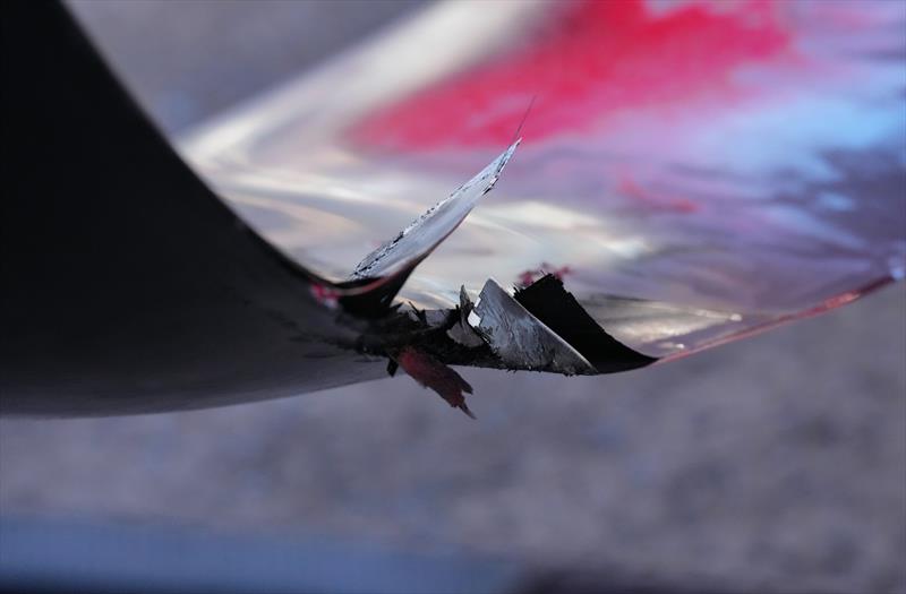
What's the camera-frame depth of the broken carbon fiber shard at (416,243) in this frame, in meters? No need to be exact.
Approx. 0.35 m.
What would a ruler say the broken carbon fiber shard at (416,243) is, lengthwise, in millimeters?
Approx. 50 mm.
